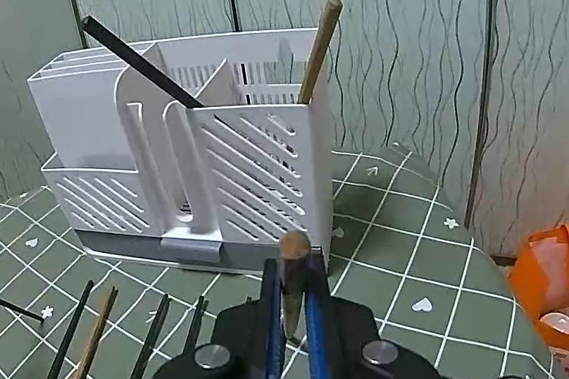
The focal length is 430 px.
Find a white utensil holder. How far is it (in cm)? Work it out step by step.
Position in the image: (149, 177)
Opposite edges: (175, 38), (191, 263)
Size in pixels = sqrt((191 - 175)**2 + (263 - 38)**2) = 226 px
True size ~ 18.6 cm
Depth = focal length * true size / size in pixels = 430 * 18.6 / 226 = 35.4 cm
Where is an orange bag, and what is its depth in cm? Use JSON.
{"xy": [564, 266], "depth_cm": 54.8}
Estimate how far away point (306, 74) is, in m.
0.23
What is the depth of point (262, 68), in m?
0.34
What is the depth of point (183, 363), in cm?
7.7
